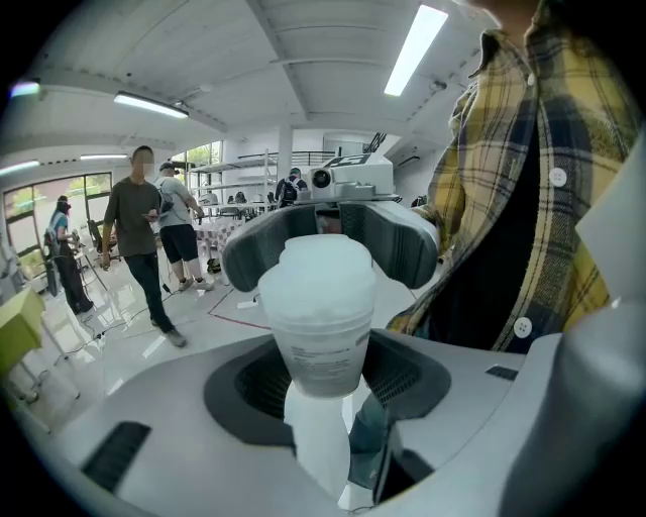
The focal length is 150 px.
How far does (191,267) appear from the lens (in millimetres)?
1549

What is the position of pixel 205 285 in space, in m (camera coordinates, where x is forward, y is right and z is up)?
(1.697, -1.566, -0.366)

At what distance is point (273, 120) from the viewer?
7.874ft

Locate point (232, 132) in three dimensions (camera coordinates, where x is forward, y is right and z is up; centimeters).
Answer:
(250.9, -203.0, 276.8)

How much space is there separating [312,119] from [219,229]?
8.875ft

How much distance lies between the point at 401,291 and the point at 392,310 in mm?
497

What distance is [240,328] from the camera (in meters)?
1.241

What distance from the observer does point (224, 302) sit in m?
1.538

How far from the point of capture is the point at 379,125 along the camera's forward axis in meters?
2.366

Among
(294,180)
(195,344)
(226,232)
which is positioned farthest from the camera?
(294,180)

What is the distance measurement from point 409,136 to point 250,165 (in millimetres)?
3389

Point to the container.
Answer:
[318,322]

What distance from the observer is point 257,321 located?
135.2 centimetres

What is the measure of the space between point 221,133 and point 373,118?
10.923 feet

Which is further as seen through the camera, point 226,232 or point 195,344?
point 226,232

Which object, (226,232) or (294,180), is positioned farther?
(294,180)

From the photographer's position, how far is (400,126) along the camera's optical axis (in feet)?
7.481

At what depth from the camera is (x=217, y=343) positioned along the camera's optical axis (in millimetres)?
1038
